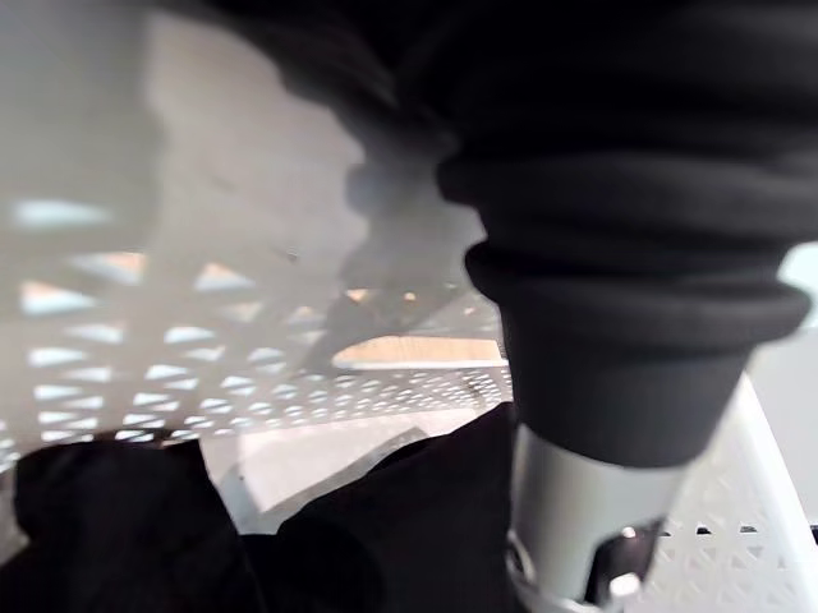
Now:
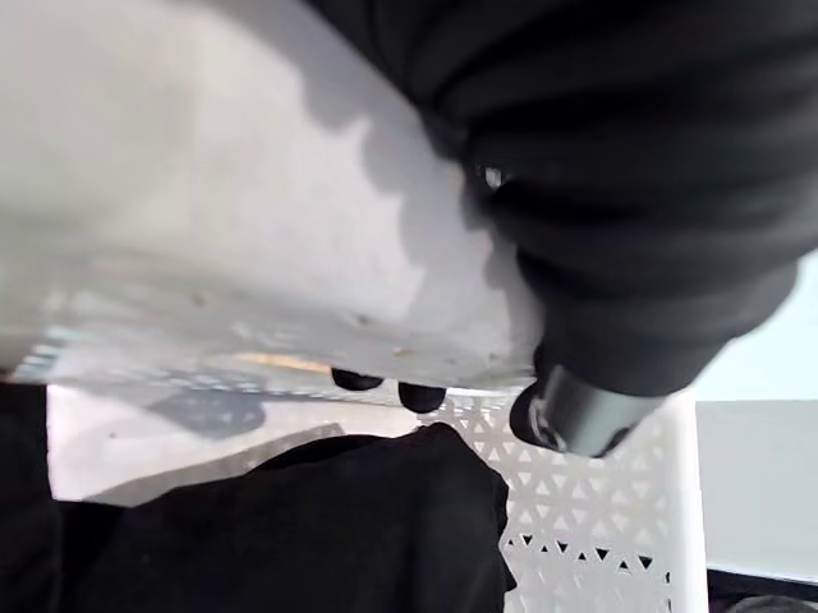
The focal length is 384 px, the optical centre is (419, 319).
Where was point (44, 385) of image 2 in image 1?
on the gripper
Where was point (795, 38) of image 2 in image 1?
on the gripper
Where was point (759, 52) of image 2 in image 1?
on the gripper
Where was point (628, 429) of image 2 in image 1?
on the gripper
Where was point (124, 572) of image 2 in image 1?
on the gripper
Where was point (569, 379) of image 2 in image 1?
on the gripper
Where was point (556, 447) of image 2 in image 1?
on the gripper
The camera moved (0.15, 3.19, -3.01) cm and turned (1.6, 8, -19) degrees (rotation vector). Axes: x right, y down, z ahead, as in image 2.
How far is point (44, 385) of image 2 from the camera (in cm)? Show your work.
In image 1: it moves with the camera, so can't triangulate
Depth ~ 10.4 cm
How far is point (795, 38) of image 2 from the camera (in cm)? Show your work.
In image 1: it moves with the camera, so can't triangulate
Depth ~ 3.4 cm
